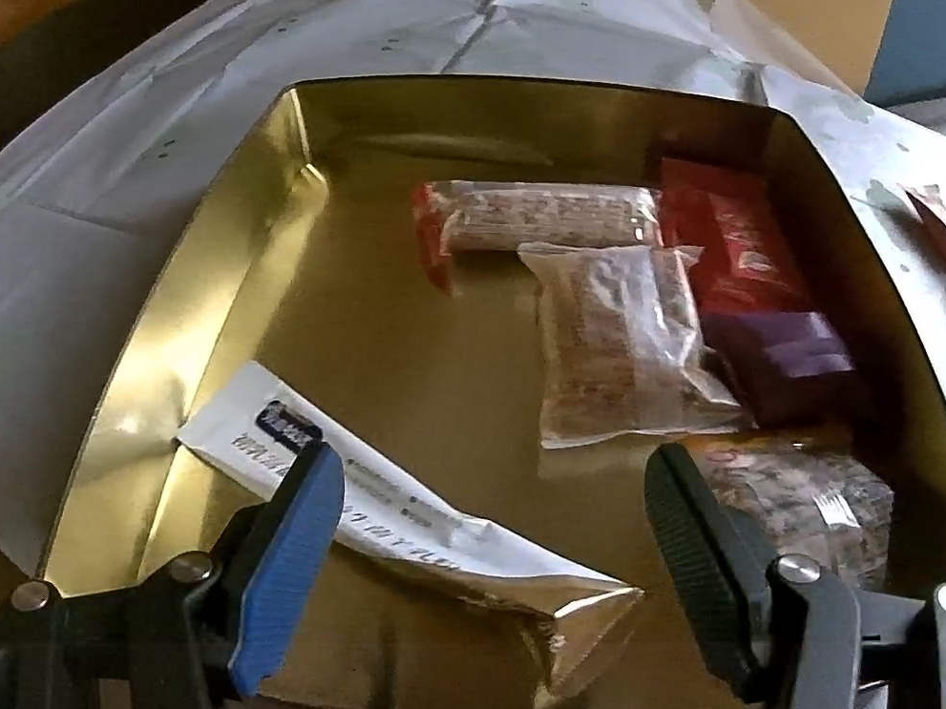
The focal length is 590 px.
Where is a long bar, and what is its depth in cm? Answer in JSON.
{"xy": [544, 219], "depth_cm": 24.5}
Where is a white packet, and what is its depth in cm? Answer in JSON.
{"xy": [402, 514], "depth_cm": 17.4}
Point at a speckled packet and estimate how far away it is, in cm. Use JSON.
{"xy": [803, 496], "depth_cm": 15.4}
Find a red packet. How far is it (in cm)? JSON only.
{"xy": [735, 238], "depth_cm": 25.6}
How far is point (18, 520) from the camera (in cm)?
17.1
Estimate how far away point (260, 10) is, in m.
0.491
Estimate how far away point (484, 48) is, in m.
0.423
